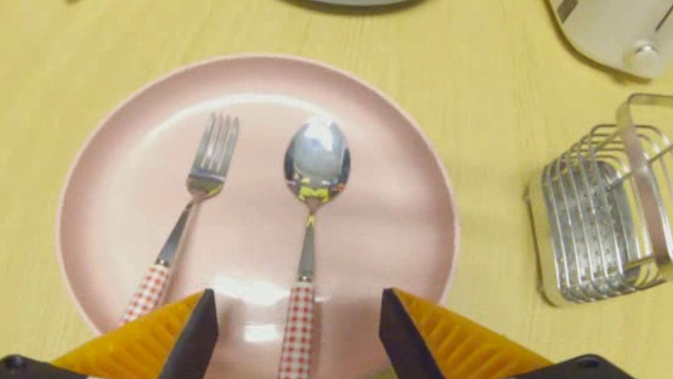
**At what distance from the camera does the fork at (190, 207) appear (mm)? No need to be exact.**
190 millimetres.

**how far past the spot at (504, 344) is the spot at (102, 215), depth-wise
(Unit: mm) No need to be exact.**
72 millimetres.

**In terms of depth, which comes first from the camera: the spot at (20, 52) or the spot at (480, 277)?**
The spot at (480, 277).

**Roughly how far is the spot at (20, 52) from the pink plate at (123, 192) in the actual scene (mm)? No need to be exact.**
205 millimetres.

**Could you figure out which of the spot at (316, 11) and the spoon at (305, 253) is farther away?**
The spot at (316, 11).

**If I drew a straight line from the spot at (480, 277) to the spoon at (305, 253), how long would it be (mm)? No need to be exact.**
93 millimetres.

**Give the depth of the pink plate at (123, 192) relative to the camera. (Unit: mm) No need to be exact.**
188 millimetres.

